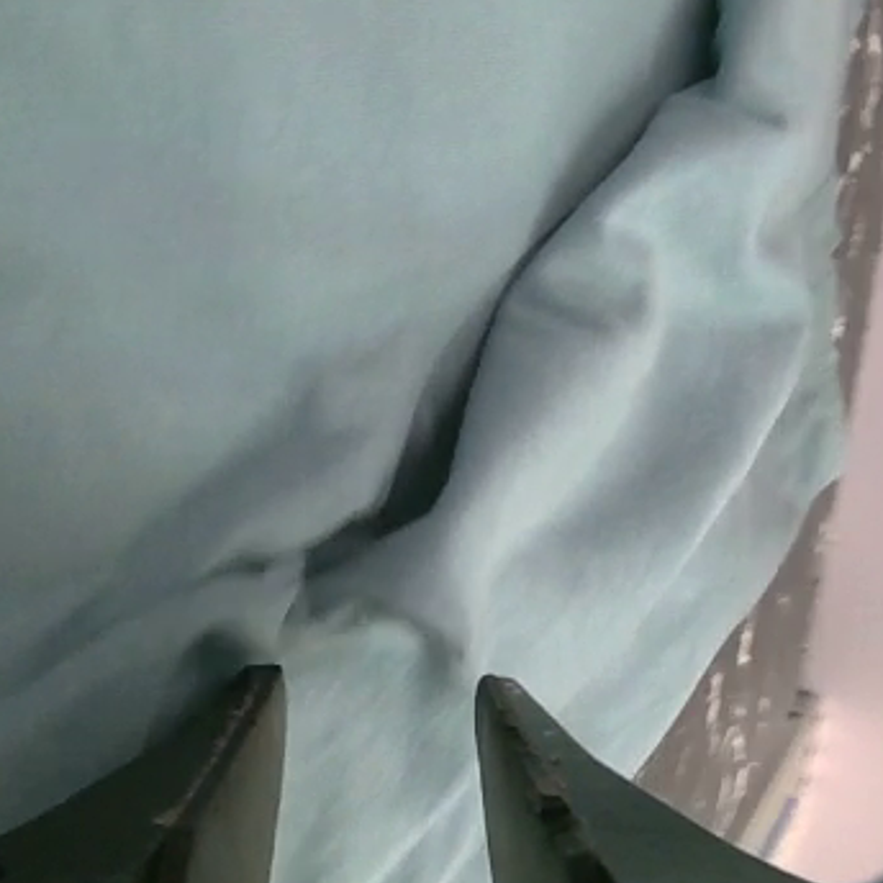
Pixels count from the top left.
Operator: L/R offset to the cloth at pixel (88, 322) from the tips? A rough figure will do.
Robot: 3 cm left.
